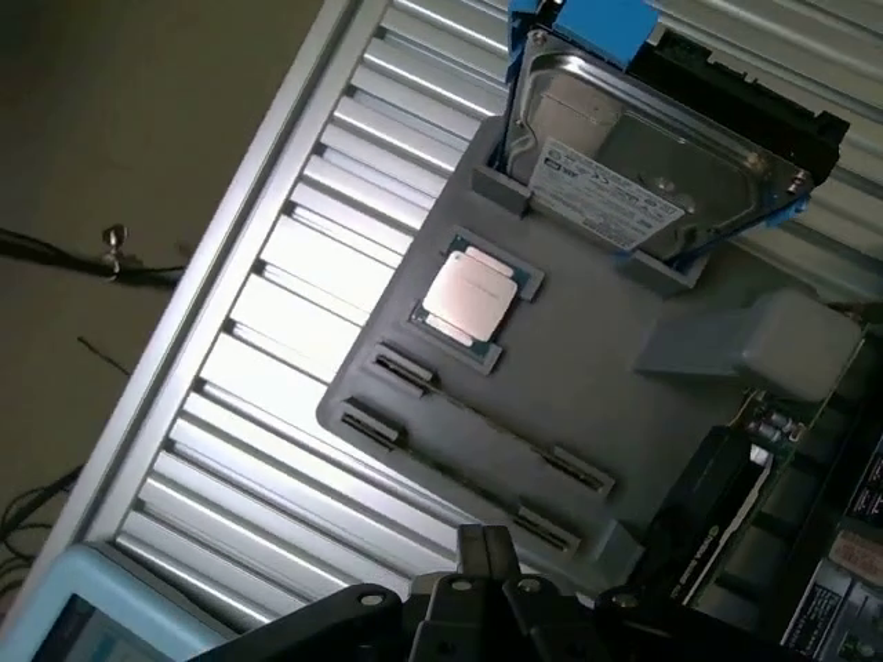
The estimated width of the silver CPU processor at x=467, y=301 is 0.04 meters.
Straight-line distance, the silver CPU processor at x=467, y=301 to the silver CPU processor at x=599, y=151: 0.12 meters.
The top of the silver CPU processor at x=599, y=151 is 0.15 meters above the table.
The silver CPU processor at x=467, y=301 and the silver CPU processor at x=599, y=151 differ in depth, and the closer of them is the silver CPU processor at x=599, y=151.
